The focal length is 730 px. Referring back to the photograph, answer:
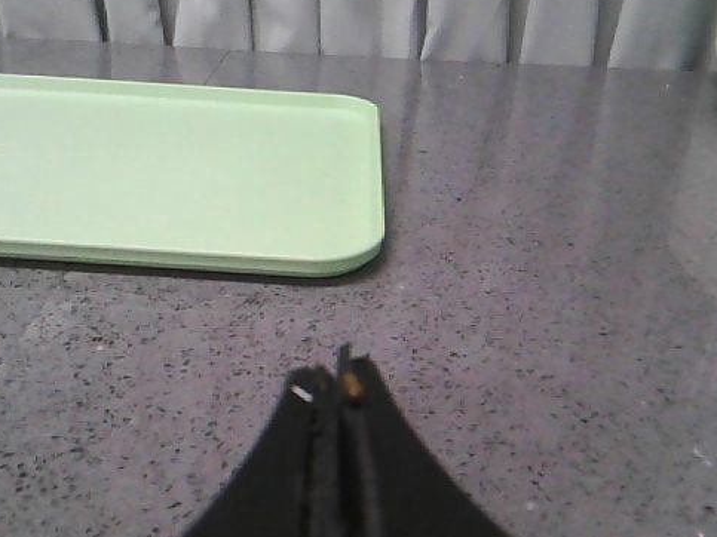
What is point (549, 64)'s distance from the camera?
0.739 metres

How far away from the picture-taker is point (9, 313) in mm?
284

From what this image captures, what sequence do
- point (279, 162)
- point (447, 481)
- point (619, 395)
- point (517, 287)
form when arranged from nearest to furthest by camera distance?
1. point (447, 481)
2. point (619, 395)
3. point (517, 287)
4. point (279, 162)

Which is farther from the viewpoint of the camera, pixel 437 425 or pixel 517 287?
pixel 517 287

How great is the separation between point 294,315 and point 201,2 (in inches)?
20.46

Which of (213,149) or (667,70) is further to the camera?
(667,70)

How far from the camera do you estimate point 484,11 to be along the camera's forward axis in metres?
0.711

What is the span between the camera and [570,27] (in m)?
0.720

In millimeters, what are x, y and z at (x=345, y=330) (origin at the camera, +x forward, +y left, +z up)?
(291, 5, -24)

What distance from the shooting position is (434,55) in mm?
731

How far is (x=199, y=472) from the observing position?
0.220 m

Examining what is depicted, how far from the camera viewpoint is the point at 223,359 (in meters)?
0.268

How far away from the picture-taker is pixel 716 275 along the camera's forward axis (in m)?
0.354

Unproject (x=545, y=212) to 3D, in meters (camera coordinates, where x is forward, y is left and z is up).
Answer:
(0.408, -0.103, 0.031)

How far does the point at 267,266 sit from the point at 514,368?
0.111 meters

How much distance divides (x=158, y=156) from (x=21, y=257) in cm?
14.0

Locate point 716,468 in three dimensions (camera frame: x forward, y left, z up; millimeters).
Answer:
(239, -110, -61)

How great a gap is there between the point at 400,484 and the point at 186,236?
28.5 centimetres

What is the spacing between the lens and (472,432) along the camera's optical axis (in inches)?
9.64

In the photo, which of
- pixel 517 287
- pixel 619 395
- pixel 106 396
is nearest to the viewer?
pixel 106 396

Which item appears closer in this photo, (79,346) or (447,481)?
(447,481)

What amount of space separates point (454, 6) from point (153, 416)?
1.902ft

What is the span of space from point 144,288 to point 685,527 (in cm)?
21.3
